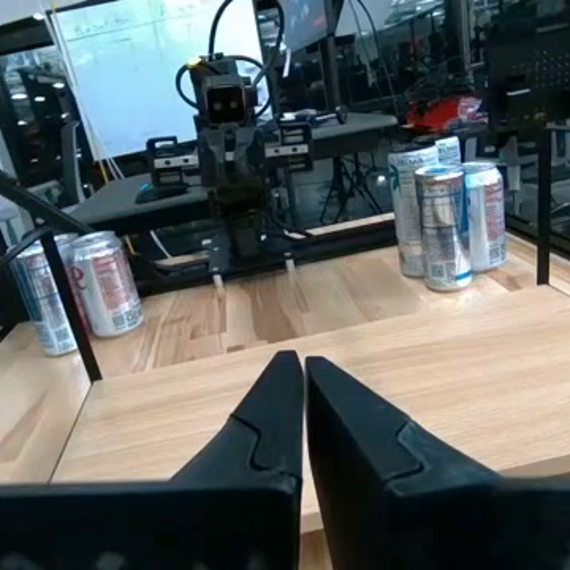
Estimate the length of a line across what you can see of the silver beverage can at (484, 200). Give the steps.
Real size ≈ 12.1 cm
Edges: (482, 162), (490, 268)
Size in the image = √((490 - 482)² + (268 - 162)²) = 106 px
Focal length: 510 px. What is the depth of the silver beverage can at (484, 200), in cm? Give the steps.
Distance from the camera = focal length × real size / size in the image = 510 × 12.1 / 106 = 58.2 cm
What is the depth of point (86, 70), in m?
2.95
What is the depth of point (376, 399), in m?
0.08
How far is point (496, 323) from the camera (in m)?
0.40
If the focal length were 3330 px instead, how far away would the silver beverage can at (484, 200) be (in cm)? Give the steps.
Distance from the camera = focal length × real size / size in the image = 3330 × 12.1 / 106 = 380.1 cm
